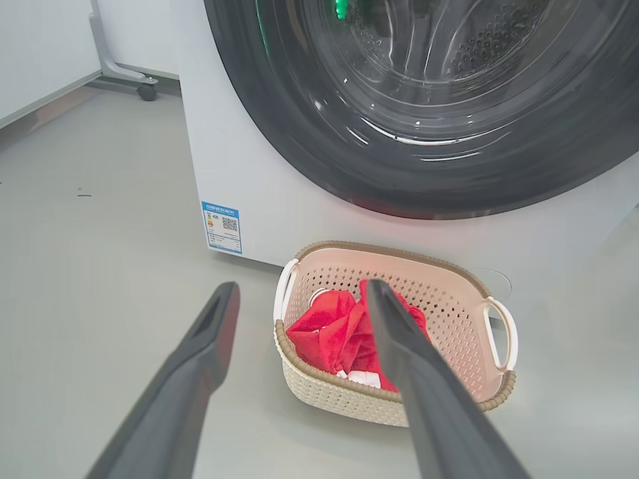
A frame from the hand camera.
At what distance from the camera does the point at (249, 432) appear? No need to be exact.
40 cm
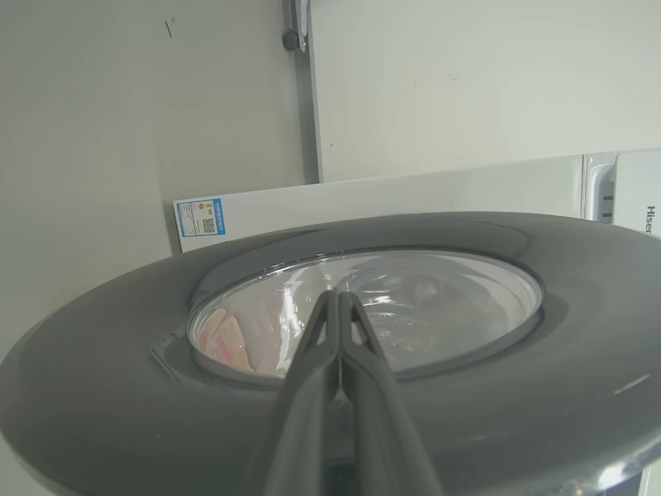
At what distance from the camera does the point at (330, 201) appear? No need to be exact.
50 cm
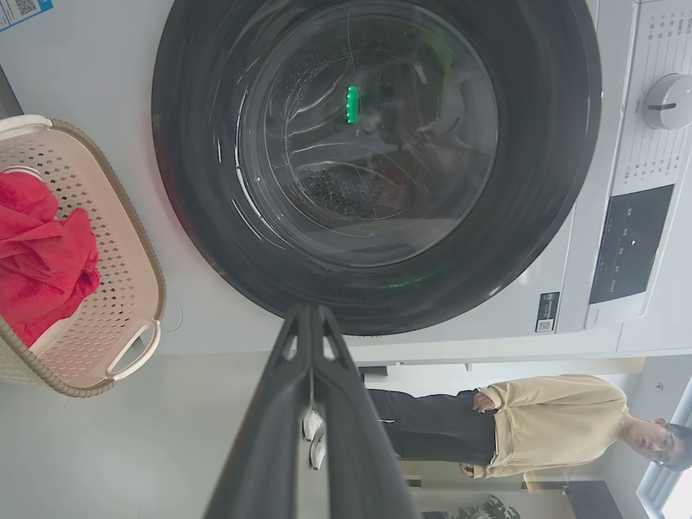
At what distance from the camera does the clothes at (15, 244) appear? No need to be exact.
33 cm
